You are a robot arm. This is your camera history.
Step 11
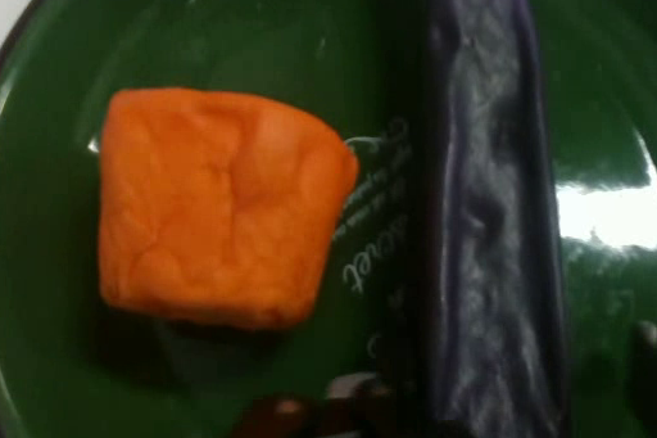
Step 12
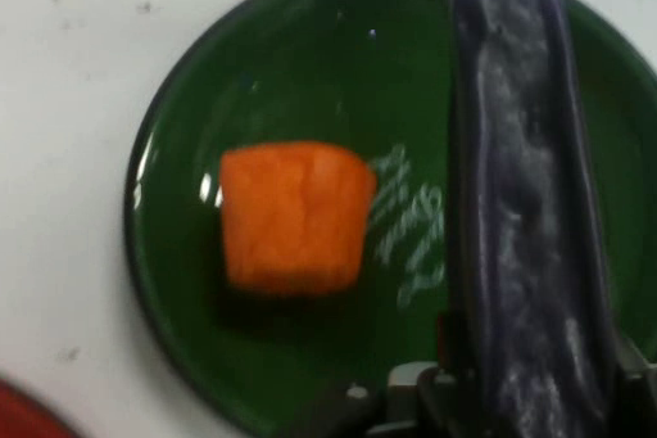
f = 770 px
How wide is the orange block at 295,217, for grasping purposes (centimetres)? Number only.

5.5

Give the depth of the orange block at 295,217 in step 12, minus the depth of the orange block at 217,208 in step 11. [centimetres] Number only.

10.4

